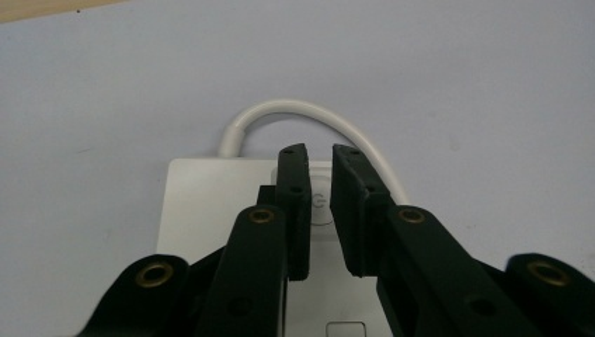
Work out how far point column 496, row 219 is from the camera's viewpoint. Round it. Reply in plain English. 6 inches, roughly.
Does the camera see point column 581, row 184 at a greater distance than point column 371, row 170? yes
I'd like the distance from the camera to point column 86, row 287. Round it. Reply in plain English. Approximately 5 inches.
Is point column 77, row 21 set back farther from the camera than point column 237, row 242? yes
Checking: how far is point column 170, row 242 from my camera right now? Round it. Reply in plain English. Roughly 4 inches.
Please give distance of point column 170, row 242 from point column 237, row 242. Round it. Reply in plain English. About 2 inches, straight-line.
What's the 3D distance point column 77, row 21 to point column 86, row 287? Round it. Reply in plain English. Around 6 inches.
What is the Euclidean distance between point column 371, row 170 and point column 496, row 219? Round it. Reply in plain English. 4 inches or so.
